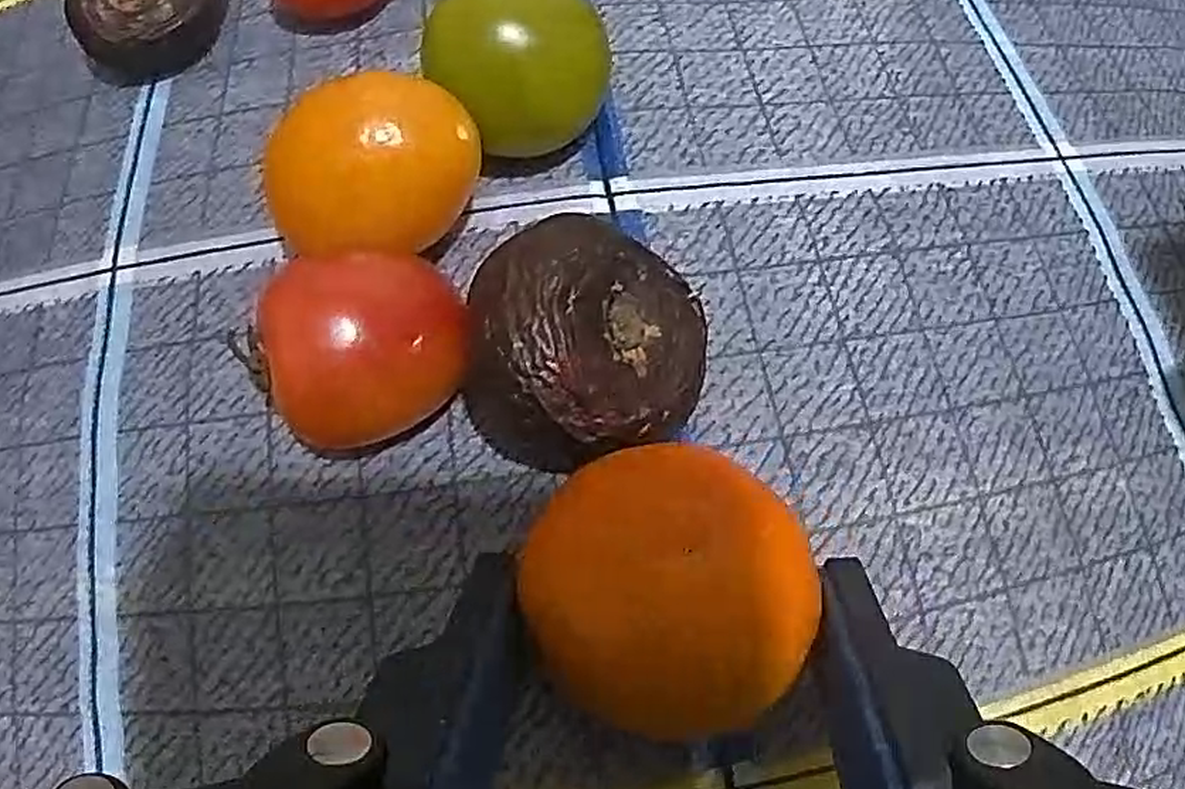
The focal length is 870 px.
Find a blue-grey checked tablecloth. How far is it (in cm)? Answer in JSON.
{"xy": [946, 74], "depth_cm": 19.2}
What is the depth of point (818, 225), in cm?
16.7
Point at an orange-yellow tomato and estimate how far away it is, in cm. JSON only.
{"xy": [372, 162], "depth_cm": 13.2}
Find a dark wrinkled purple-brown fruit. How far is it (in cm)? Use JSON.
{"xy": [587, 339], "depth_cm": 12.3}
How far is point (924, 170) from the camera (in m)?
0.177
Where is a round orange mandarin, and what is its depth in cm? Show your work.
Position in the image: (669, 591)
Endpoints: (548, 503), (793, 687)
Span in the image = √((793 - 548)² + (687 - 503)²) = 306 px
Real span ≈ 3.8 cm
Distance = focal length × real span / span in the image = 870 × 3.8 / 306 = 10.8 cm
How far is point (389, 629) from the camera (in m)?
0.127
